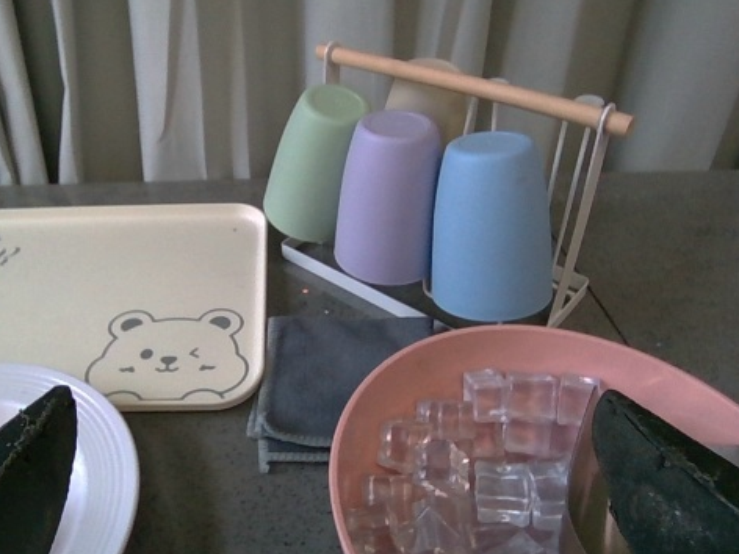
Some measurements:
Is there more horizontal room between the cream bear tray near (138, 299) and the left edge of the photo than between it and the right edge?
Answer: No
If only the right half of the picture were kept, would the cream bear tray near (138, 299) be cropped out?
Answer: Yes
